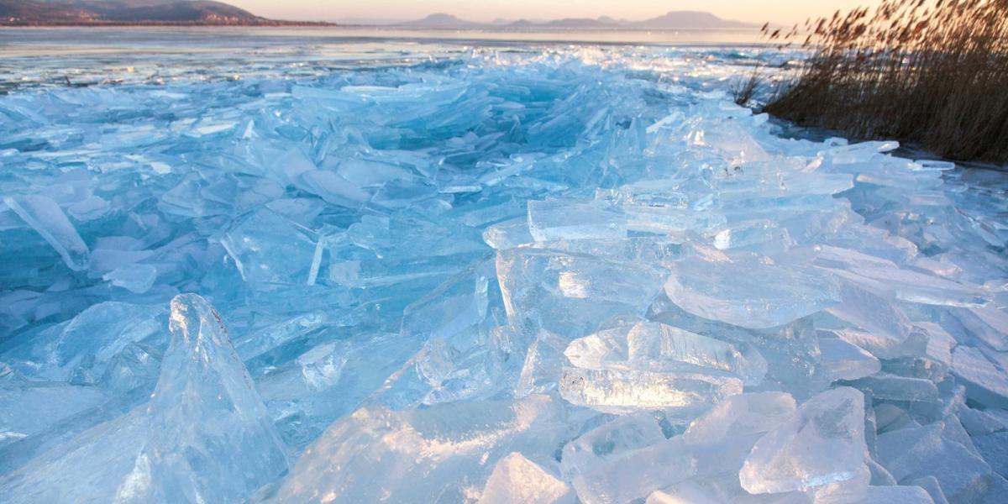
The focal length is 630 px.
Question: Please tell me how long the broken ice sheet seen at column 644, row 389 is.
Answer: I'd guess 0.313 meters.

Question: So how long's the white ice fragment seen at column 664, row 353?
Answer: around 0.361 meters

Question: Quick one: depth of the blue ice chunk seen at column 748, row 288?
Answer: That's 1.288 meters.

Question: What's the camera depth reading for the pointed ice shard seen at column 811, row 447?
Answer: It's roughly 0.947 meters from the lens.

